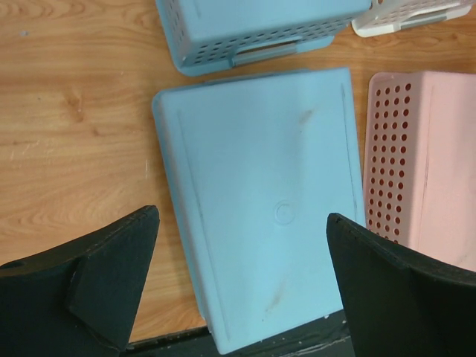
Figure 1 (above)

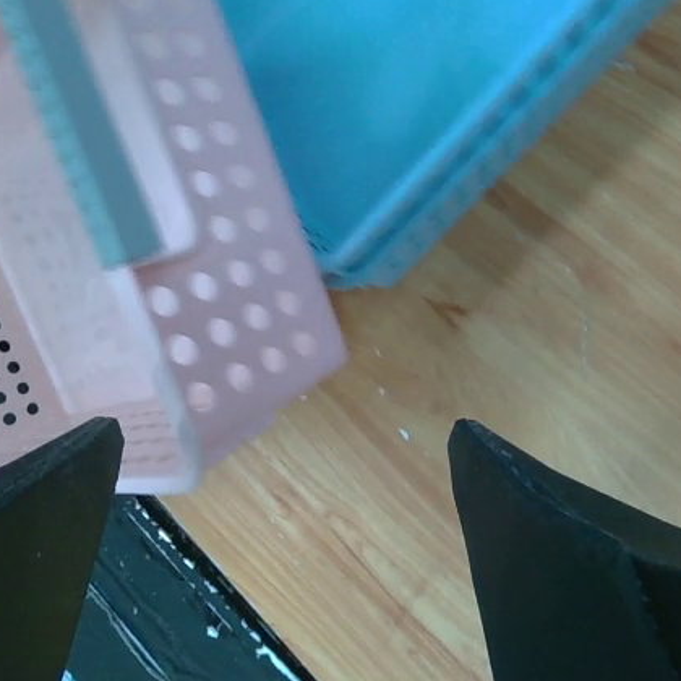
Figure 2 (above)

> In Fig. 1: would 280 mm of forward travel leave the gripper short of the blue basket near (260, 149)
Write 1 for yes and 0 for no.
0
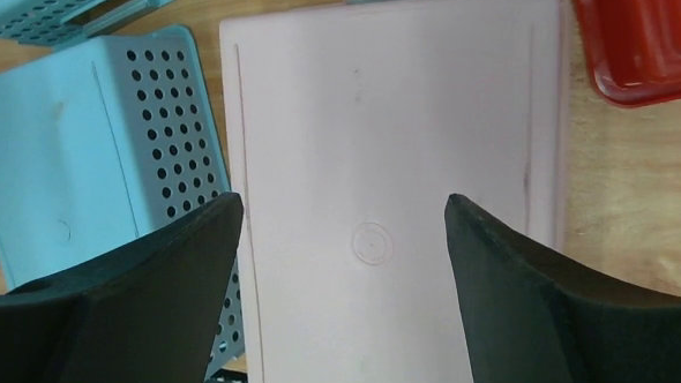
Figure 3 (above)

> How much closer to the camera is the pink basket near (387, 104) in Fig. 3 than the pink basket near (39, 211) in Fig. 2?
115 mm.
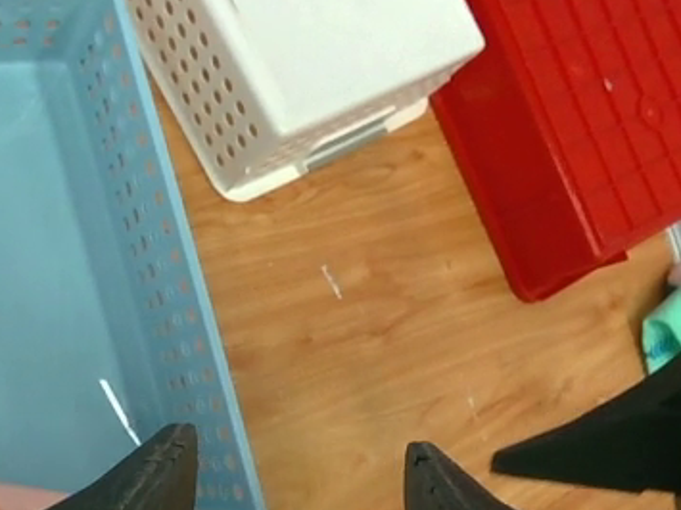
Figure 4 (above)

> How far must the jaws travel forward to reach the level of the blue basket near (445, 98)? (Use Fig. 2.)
241 mm.
